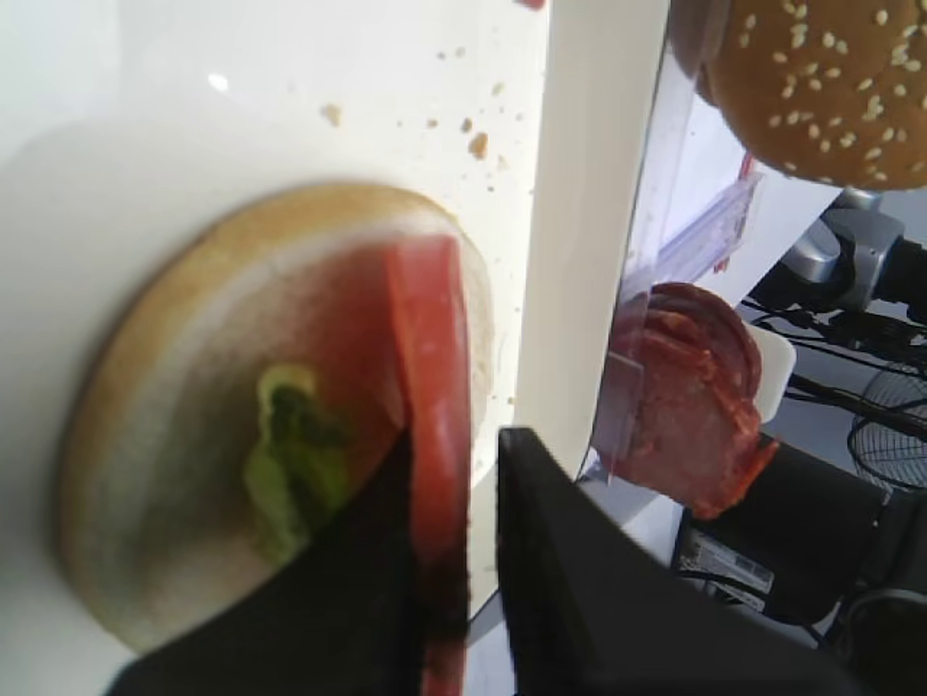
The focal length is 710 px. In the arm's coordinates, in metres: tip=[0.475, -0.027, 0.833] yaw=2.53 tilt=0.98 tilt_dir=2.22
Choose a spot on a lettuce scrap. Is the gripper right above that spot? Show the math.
Lettuce scrap: at (297, 464)
Spot straight below the gripper: (305, 390)
Offset right in the image ~ -0.017 m
Offset up in the image ~ 0.005 m (measured in the arm's xy plane; from this camera angle, the point appears below the landing spot)
Image right, in the arm's axes = (cos(yaw), sin(yaw)) = (cos(2.53), sin(2.53)) = (-0.819, 0.574)
Image up, in the arm's axes = (-sin(yaw), cos(yaw)) = (-0.574, -0.819)
Move = offset right * image right + offset up * image up = -0.017 * (-0.819, 0.574) + 0.005 * (-0.574, -0.819) = (0.011, -0.014) m
Goal = tip + move = (0.475, -0.027) + (0.011, -0.014) = (0.486, -0.041) m
Distance to move = sqrt(0.011**2 + (-0.014)**2) = 0.018 m
Lined up (within 0.02 m)? 0.018 < 0.02, so yes
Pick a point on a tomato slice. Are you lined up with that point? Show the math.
Tomato slice: at (430, 393)
Spot straight below the gripper: (305, 390)
Offset right in the image ~ -0.011 m (measured in the arm's xy plane; from this camera angle, the point appears right of the landing spot)
Offset up in the image ~ 0.028 m
Image right, in the arm's axes = (cos(yaw), sin(yaw)) = (cos(2.53), sin(2.53)) = (-0.819, 0.574)
Image up, in the arm's axes = (-sin(yaw), cos(yaw)) = (-0.574, -0.819)
Move = offset right * image right + offset up * image up = -0.011 * (-0.819, 0.574) + 0.028 * (-0.574, -0.819) = (-0.007, -0.029) m
Goal = tip + move = (0.475, -0.027) + (-0.007, -0.029) = (0.468, -0.056) m
Distance to move = sqrt((-0.007)**2 + (-0.029)**2) = 0.030 m
Lined up (within 0.02 m)? 0.030 >= 0.02, so no
